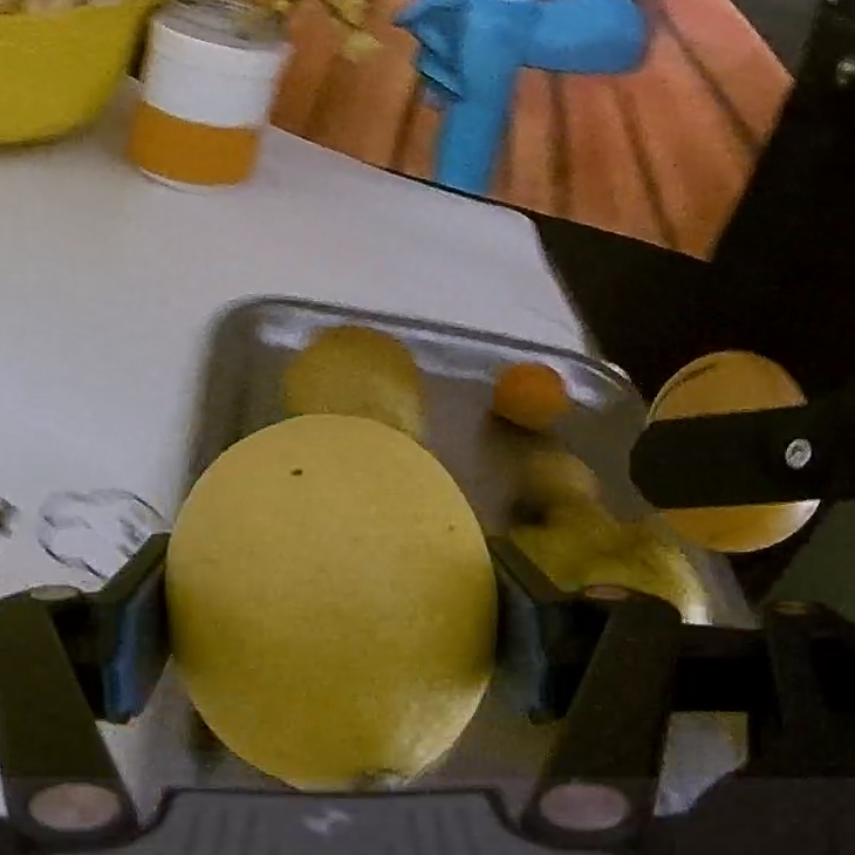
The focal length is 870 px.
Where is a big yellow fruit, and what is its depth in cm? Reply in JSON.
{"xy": [332, 596], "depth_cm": 11.0}
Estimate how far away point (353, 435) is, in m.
0.133
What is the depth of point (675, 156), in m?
0.873
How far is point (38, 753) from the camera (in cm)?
6.7
